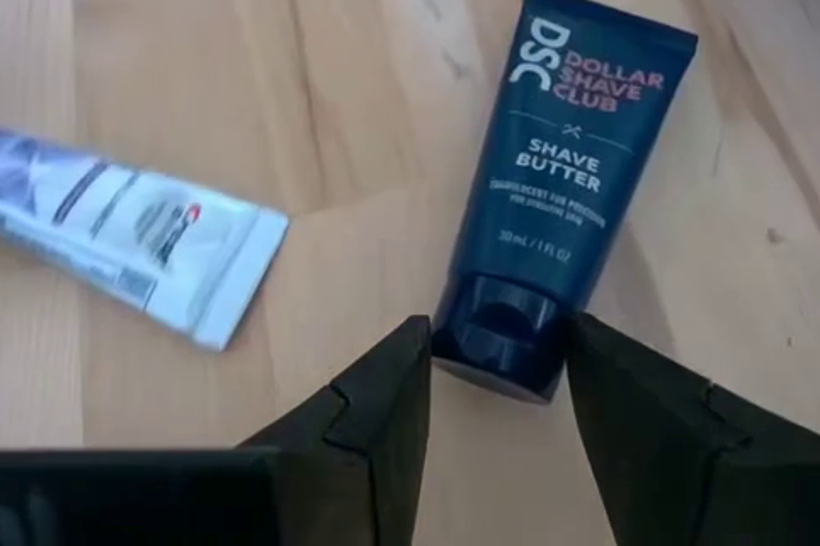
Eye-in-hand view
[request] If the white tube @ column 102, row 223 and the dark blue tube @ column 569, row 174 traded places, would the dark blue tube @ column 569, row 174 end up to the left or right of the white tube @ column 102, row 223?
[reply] left
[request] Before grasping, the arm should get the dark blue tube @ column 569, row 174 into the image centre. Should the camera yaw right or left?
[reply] right
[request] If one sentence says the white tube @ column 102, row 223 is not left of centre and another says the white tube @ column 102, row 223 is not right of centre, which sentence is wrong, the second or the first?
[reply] the first
